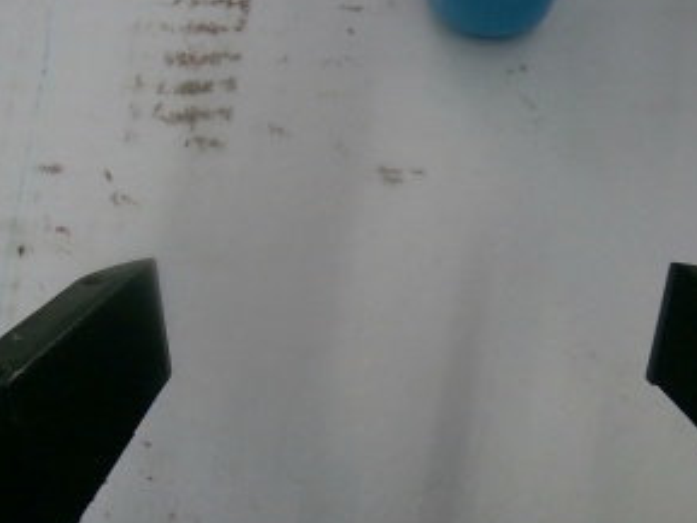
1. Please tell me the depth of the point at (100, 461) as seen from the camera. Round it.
Around 8 centimeters.
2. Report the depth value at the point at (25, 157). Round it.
About 20 centimeters from the camera.
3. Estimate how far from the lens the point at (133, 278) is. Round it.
It's 8 centimeters away.
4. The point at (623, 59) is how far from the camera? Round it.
Approximately 18 centimeters.
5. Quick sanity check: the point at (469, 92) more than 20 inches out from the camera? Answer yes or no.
no
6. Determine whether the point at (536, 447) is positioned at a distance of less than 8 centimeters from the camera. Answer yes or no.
no
